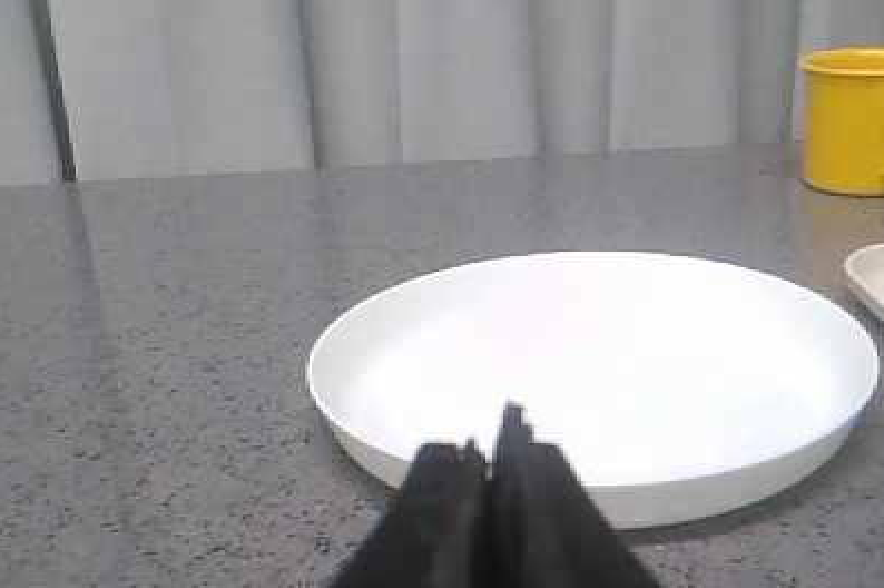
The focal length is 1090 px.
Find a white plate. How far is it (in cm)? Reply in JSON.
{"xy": [693, 386], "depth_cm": 37.4}
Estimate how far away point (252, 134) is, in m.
0.690
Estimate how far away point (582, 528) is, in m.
0.096
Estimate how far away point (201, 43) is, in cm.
66.7
